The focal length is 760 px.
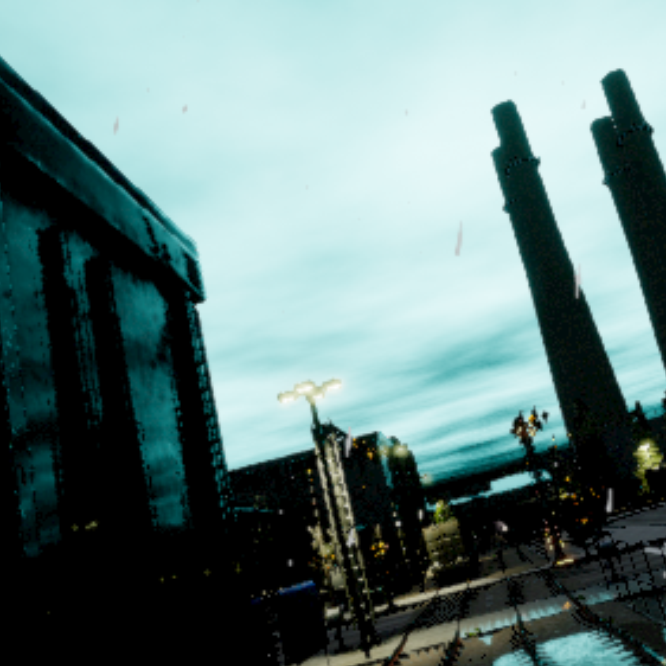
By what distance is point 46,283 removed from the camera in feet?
7.38

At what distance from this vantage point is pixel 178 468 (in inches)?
111

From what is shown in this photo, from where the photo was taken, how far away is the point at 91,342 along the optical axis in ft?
7.94

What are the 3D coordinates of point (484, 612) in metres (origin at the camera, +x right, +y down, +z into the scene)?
(6.83, 12.36, 32.86)

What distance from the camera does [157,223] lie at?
3.12 meters

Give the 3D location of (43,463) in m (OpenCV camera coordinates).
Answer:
(-0.71, 0.33, 1.98)

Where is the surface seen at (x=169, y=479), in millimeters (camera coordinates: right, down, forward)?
(-550, 514, 2714)

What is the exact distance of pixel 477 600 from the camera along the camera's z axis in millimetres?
38308

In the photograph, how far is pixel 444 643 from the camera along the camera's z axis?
25.4 meters

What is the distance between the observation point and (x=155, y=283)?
311 cm

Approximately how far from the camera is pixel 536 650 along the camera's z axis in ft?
62.6

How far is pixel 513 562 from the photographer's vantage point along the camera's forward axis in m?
58.1
